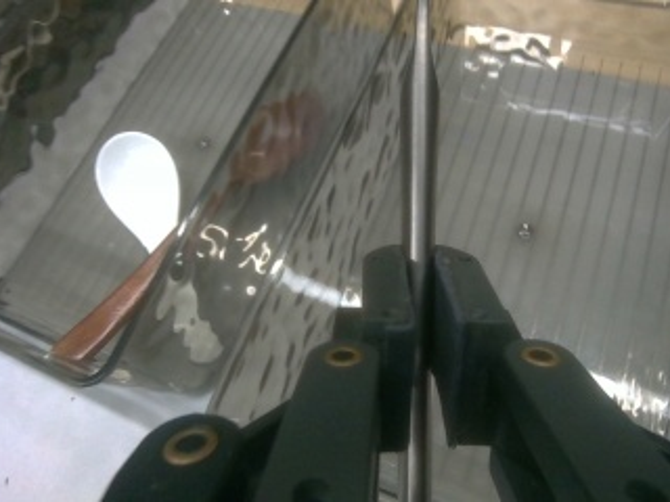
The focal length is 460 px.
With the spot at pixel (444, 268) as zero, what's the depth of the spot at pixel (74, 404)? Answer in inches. 6.1 inches.
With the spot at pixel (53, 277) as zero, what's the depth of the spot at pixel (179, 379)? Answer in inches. -3.0 inches.
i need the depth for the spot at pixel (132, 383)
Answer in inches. 6.8 inches.
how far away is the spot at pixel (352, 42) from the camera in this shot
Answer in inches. 9.4 inches.
